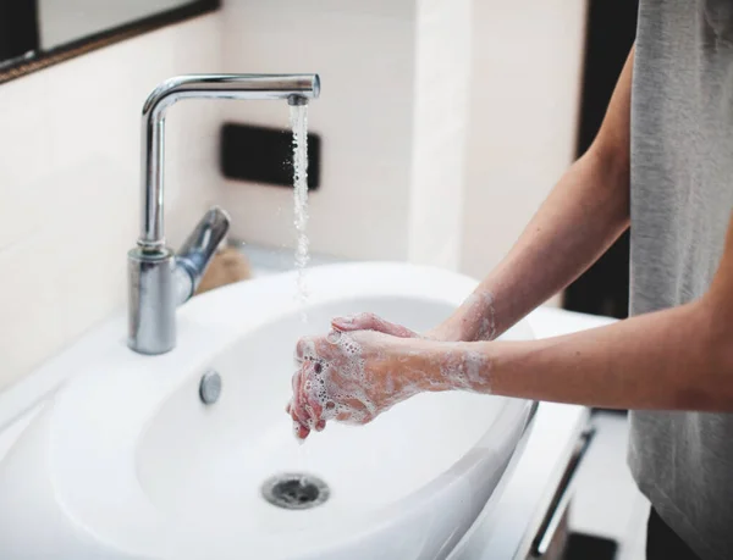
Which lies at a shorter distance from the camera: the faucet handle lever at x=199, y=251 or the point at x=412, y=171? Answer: faucet handle lever at x=199, y=251
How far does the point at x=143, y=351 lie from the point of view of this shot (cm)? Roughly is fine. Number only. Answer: 136
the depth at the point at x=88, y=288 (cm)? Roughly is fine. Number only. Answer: 155
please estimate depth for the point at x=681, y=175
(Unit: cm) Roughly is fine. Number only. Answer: 121
